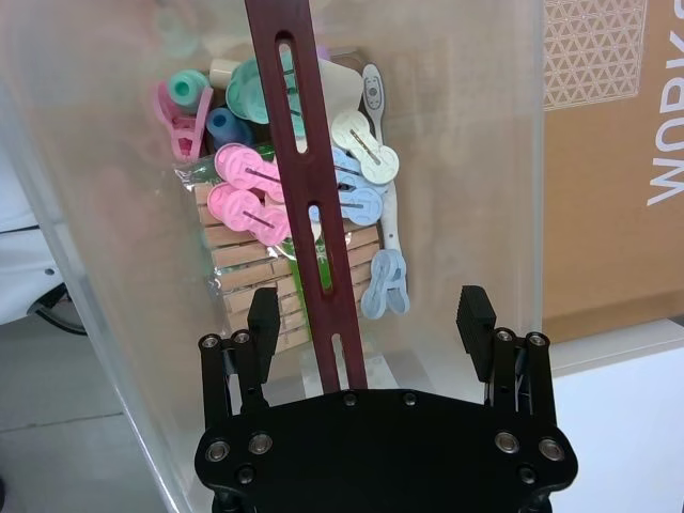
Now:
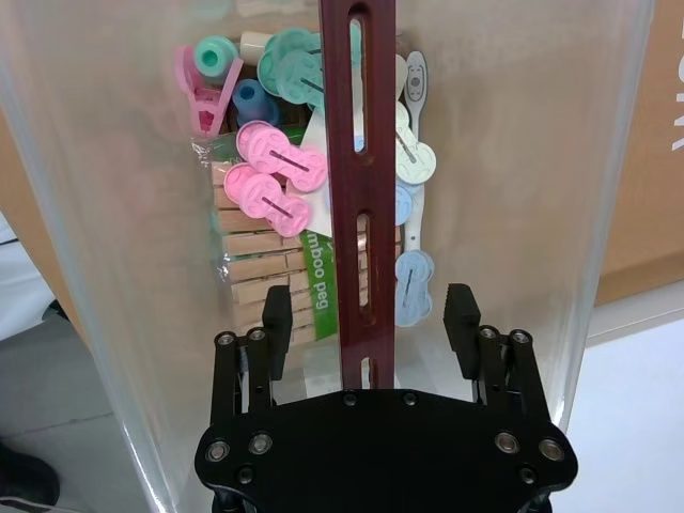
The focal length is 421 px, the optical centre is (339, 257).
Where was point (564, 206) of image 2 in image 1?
[554, 245]
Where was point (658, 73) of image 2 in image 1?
[638, 139]
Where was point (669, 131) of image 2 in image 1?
[644, 190]
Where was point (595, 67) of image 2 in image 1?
[588, 129]
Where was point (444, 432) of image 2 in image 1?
on the gripper
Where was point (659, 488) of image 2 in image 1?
out of view
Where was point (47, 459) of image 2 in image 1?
out of view
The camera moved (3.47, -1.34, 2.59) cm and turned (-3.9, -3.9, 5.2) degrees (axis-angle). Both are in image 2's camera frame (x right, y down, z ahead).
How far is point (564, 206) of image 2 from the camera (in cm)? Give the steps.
In image 1: (554, 245)
Lens distortion: small
Corrected for the turn = (554, 245) rotated by (3.9, 3.9, -5.2) degrees = (589, 194)
Parallax in x = 589 - 564 = 25 px
Pixels from centre = 589 - 339 = 250 px
Depth = (focal length * move right - pixels from centre * move ahead) / parallax = (421 * 3.47 - 250 * 2.59) / 25 = (1460.87 - 647.5) / 25 = 813.37 / 25 = 32.5 cm
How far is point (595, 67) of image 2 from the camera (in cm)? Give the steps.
In image 1: (588, 129)
Lens distortion: small
Corrected for the turn = (588, 129) rotated by (3.9, 3.9, -5.2) degrees = (620, 65)
Parallax in x = 620 - 595 = 25 px
Pixels from centre = 620 - 339 = 281 px
Depth = (focal length * move right - pixels from centre * move ahead) / parallax = (421 * 3.47 - 281 * 2.59) / 25 = (1460.87 - 727.79) / 25 = 733.08 / 25 = 29.3 cm
